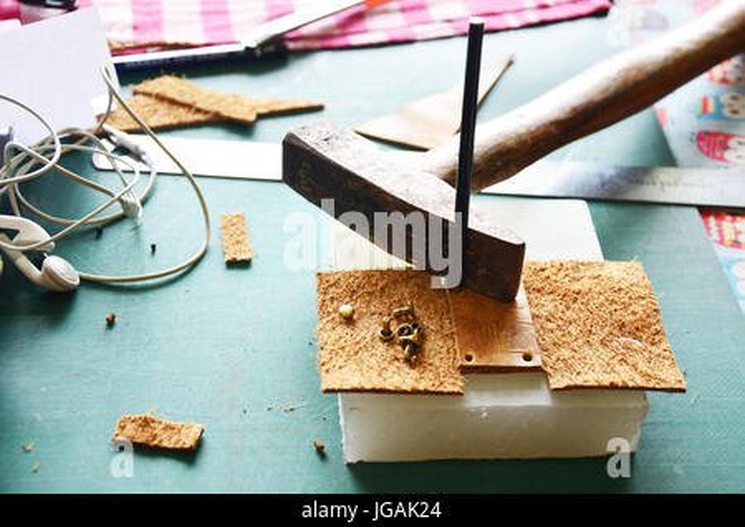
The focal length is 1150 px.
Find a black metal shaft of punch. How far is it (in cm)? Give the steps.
Location: (469, 130)
Edge pixels: (462, 265), (475, 17)
Apparent size = √((475 − 462)² + (265 − 17)²) = 248 px
Actual size ≈ 9.3 cm
Distance = focal length × actual size / apparent size = 1150 × 9.3 / 248 = 43.1 cm
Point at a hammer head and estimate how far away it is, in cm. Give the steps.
Location: (399, 207)
Edge pixels: (285, 138), (519, 279)
Apparent size = √((519 − 285)² + (279 − 138)²) = 273 px
Actual size ≈ 11.6 cm
Distance = focal length × actual size / apparent size = 1150 × 11.6 / 273 = 48.9 cm
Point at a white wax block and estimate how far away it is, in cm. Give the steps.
Location: (492, 395)
Edge pixels: (346, 461), (601, 259)
Apparent size = √((601 − 346)² + (461 − 259)²) = 325 px
Actual size ≈ 13.5 cm
Distance = focal length × actual size / apparent size = 1150 × 13.5 / 325 = 47.8 cm
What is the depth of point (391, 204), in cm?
48.4
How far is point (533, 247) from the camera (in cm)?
54.7
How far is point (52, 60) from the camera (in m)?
0.597
